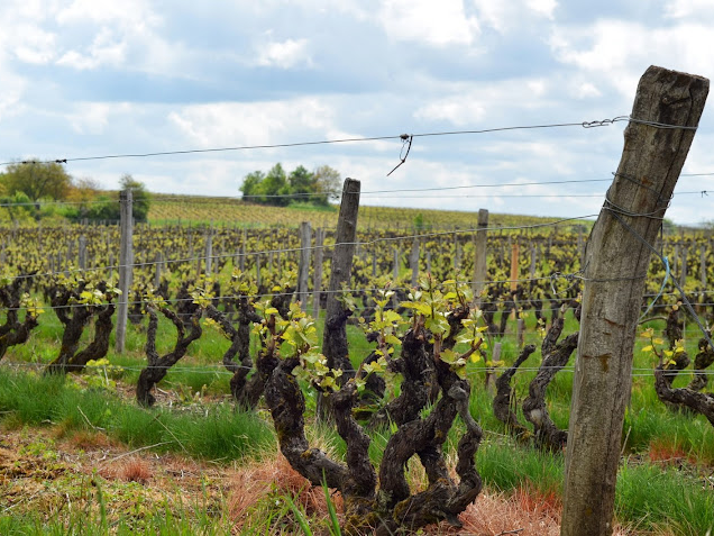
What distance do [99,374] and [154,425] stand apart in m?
2.10

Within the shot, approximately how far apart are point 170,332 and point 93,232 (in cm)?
3040

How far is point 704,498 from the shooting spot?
13.1ft

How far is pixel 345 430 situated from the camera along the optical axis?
3.94 meters

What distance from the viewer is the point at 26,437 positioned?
241 inches

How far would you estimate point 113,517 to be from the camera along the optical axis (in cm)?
410

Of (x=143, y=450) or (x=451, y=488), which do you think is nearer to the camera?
(x=451, y=488)

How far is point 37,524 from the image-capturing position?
3.44 metres

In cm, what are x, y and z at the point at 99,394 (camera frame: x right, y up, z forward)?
(-225, -111, 669)

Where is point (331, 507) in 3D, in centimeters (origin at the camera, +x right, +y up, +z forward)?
(-10, -96, 305)

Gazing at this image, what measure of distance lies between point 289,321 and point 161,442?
6.90ft

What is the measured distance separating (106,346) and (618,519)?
232 inches

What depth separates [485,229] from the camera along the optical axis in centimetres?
838

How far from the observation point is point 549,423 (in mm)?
5533

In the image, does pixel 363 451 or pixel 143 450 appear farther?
pixel 143 450

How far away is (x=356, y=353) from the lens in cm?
980

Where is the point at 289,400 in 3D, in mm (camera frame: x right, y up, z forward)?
(-367, -717, 4132)

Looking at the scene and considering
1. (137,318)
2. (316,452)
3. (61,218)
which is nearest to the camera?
(316,452)

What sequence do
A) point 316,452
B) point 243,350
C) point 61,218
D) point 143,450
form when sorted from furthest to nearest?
1. point 61,218
2. point 243,350
3. point 143,450
4. point 316,452

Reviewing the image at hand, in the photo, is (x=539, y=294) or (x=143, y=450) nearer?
(x=143, y=450)

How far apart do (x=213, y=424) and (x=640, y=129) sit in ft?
11.9

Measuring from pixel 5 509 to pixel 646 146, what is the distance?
3.52 meters

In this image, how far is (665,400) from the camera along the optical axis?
6.00 m
